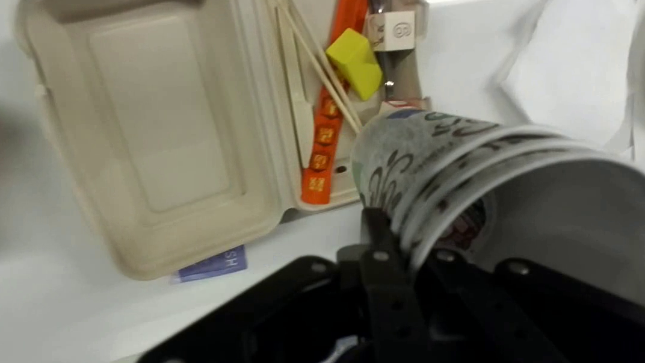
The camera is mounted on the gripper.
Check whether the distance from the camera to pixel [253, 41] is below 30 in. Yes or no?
Yes
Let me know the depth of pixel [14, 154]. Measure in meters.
Pixel [14, 154] sits about 0.372 m away.
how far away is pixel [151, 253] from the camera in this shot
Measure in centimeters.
Maybe 39.2 cm.
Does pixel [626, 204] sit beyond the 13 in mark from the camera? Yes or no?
No
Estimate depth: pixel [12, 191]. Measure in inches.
Roughly 15.1 in.
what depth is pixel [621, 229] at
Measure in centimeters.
Looks like 16.6 cm.
